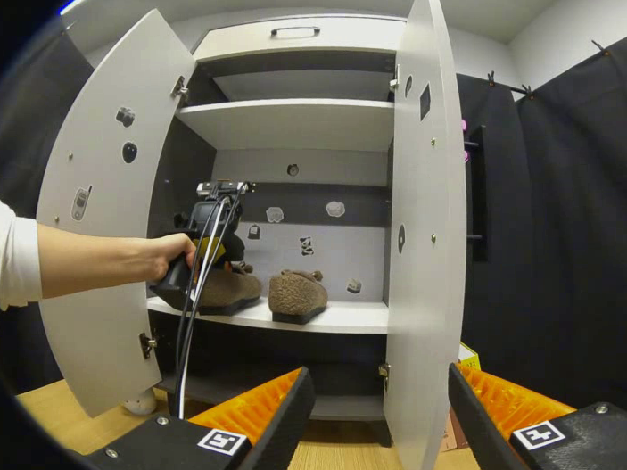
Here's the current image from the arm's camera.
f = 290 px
Could you estimate how far point (268,439) is from the camera?
About 8.2 centimeters

Point (506,333) or point (608,267): which one is nearer the camera?
Point (608,267)

I need the actual distance from point (268,439) to point (521,355), not the on-screen one.
About 107.1 centimeters

Give me the range from the camera to point (577,193).
About 62.2 centimeters

Report the depth value at point (152,178).
About 49.9 centimeters

